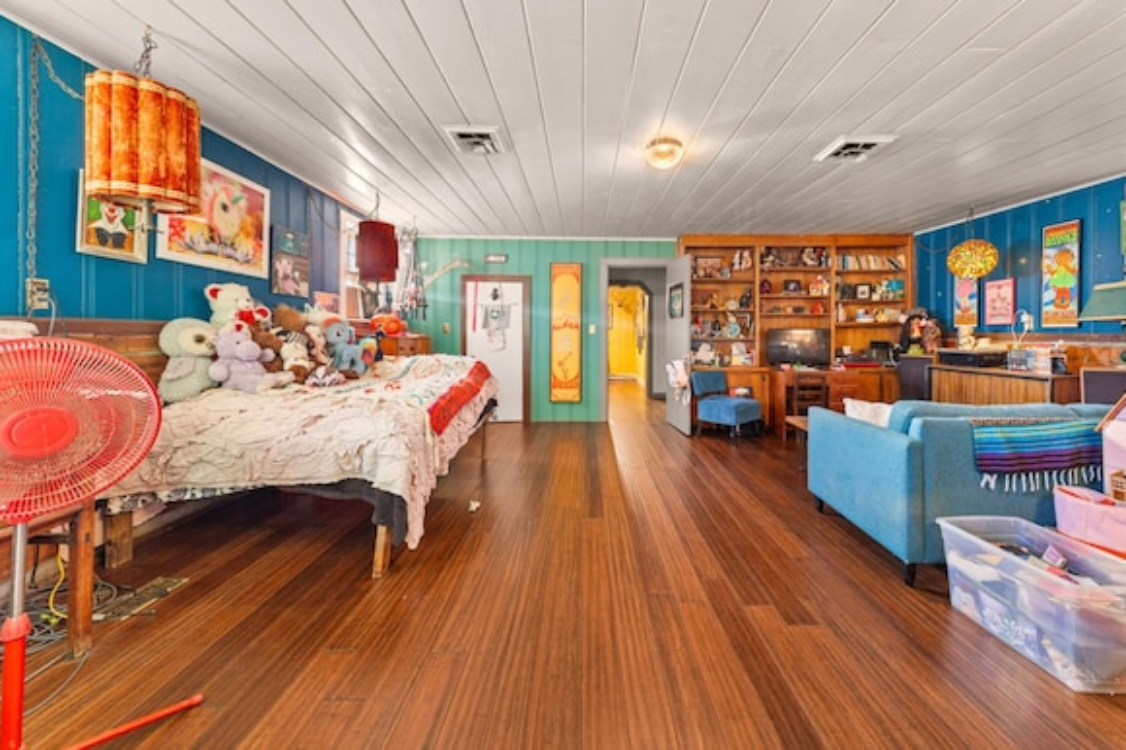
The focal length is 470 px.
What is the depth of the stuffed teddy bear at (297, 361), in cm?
283.6
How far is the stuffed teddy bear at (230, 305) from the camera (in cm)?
277.0
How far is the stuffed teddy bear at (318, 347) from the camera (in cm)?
311.3
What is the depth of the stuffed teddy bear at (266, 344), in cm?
275.8
